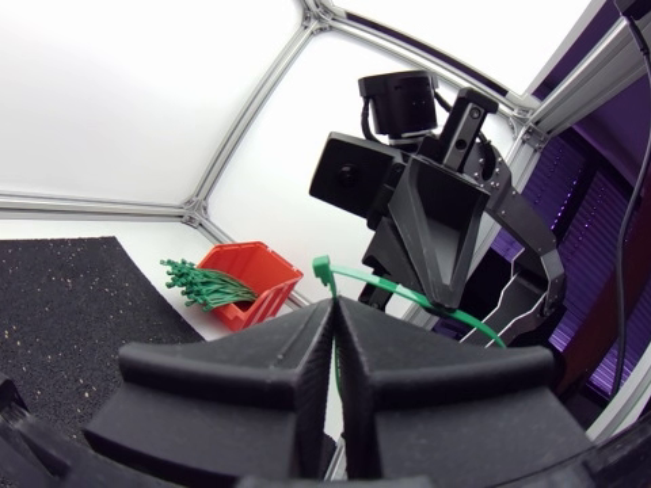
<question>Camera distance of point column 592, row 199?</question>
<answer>About 189.2 cm.</answer>
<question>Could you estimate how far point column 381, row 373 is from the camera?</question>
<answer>About 4.1 cm.</answer>
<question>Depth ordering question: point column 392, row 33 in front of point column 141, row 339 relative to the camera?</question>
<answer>No.</answer>
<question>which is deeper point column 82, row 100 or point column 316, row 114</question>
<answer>Point column 316, row 114.</answer>
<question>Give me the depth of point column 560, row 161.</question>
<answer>About 204.9 cm.</answer>
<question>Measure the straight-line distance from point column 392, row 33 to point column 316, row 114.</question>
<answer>About 33.4 cm.</answer>
